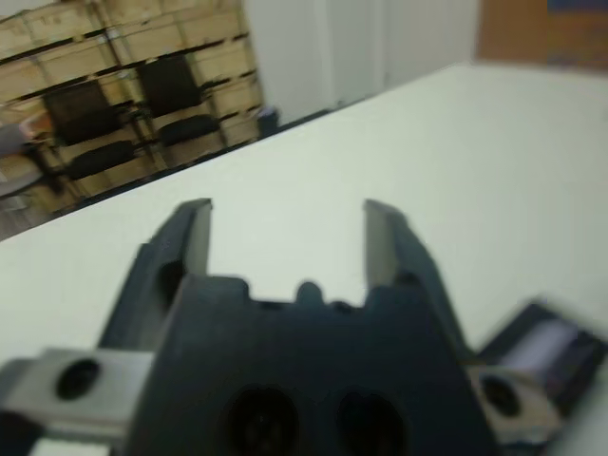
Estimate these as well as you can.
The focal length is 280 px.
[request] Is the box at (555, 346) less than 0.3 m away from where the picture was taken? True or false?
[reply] true
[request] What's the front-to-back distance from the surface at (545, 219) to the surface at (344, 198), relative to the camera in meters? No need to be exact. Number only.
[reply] 0.1
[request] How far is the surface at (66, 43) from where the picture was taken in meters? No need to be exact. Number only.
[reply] 2.1
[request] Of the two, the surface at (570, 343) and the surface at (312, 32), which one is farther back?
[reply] surface at (312, 32)
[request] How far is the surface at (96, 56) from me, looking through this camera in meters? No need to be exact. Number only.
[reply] 2.2
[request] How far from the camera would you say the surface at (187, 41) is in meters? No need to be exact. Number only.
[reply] 2.3
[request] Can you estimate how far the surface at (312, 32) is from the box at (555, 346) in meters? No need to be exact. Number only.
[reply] 2.8
